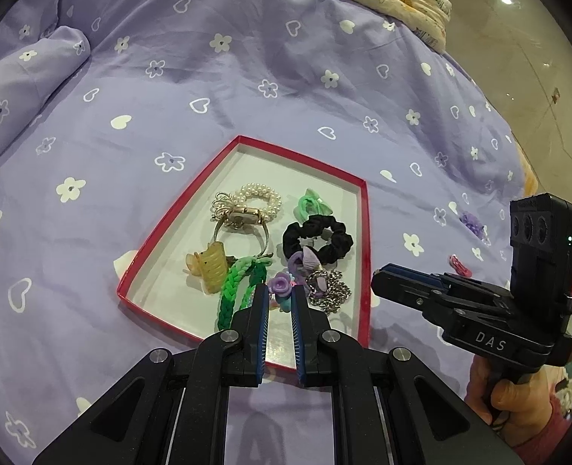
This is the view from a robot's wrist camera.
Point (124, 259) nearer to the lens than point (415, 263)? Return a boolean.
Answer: True
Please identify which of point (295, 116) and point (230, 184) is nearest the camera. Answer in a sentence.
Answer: Point (230, 184) is closer.
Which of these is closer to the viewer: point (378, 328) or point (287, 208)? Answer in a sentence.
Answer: That's point (378, 328).
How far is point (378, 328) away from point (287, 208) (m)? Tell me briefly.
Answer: Around 0.179 meters.
